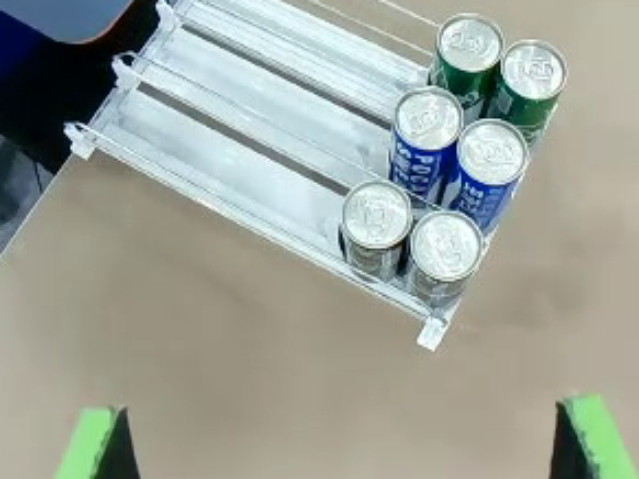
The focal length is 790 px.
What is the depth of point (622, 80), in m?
0.739
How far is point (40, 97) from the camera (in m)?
0.903
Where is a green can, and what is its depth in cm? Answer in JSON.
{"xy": [534, 67], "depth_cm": 58.4}
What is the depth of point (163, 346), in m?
0.653
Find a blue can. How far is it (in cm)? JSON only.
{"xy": [490, 152], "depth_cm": 55.9}
